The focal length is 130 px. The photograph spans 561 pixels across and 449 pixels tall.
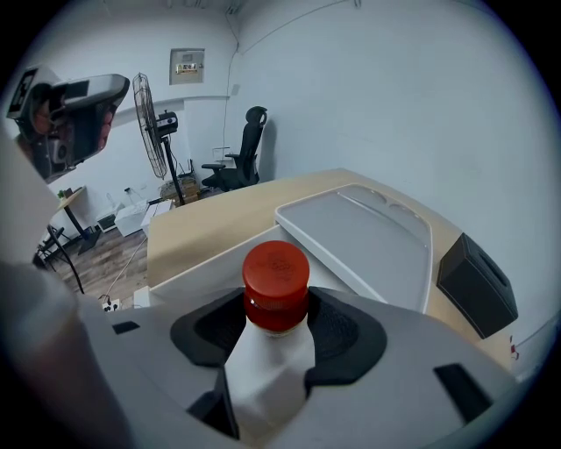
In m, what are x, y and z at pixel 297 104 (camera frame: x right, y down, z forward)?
(0.145, -0.988, 0.901)

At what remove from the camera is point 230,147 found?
1900 mm

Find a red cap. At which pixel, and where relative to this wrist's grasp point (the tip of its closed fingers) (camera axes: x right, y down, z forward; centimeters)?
(276, 282), offset (0.5, -2.3, -4.5)

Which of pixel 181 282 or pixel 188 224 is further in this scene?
pixel 188 224

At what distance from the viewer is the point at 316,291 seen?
7.6 centimetres

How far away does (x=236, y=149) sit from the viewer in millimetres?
1838

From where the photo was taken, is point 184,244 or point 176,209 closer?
point 184,244

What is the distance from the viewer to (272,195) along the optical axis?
0.387 meters

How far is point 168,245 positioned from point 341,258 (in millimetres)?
282

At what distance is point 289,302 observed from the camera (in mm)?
61

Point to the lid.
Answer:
[359,232]

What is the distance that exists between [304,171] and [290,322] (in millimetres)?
1211

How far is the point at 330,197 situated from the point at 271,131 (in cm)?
139.2

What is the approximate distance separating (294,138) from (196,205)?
1093mm

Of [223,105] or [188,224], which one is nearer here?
[188,224]

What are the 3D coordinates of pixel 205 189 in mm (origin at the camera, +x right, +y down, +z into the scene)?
(-1228, -520, 1975)

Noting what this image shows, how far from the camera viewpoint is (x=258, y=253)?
0.071 meters

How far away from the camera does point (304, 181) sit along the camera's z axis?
51.1 centimetres

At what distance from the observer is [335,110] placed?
2.345ft
